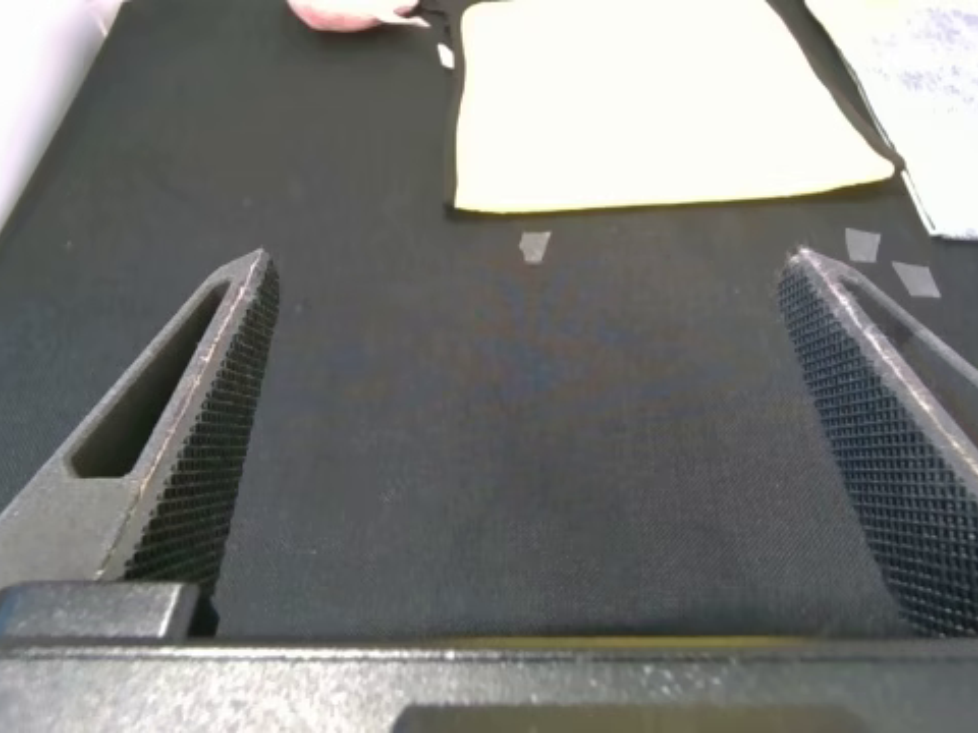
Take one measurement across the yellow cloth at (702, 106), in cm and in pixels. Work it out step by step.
True size ≈ 29.2 cm
Edge pixels: (461, 106), (836, 106)
Apparent size = 836 - 461 = 375 px
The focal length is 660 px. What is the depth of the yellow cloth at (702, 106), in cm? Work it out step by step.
Distance = focal length · true size / apparent size = 660 · 29.2 / 375 = 51.4 cm
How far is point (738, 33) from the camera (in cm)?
56.3
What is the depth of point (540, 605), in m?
0.29
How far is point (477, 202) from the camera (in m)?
0.46
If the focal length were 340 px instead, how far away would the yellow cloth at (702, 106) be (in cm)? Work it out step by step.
Distance = focal length · true size / apparent size = 340 · 29.2 / 375 = 26.5 cm
